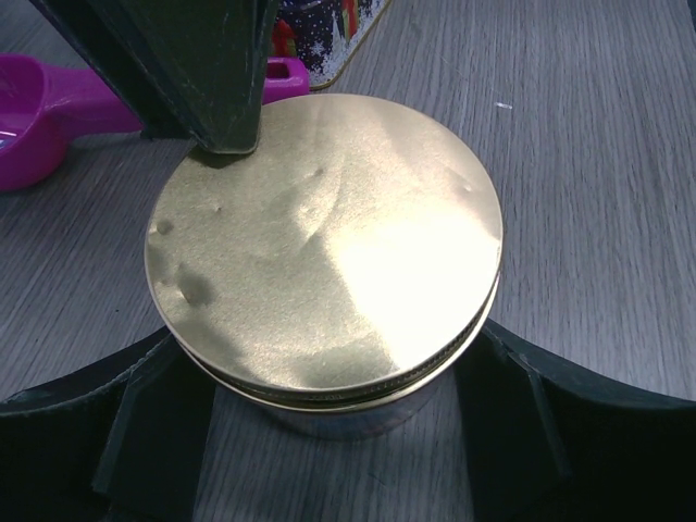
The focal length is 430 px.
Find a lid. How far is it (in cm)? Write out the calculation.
Position in the image: (320, 263)
Edge pixels: (146, 247), (500, 247)
Apparent size = 500 - 146 = 354 px
Physical size ≈ 7.7 cm
Distance from the camera = focal length · physical size / apparent size = 430 · 7.7 / 354 = 9.4 cm
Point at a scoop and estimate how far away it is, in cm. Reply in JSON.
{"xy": [51, 106], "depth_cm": 17.4}
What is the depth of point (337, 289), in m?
0.087
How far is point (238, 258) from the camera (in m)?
0.092
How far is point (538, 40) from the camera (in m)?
0.234
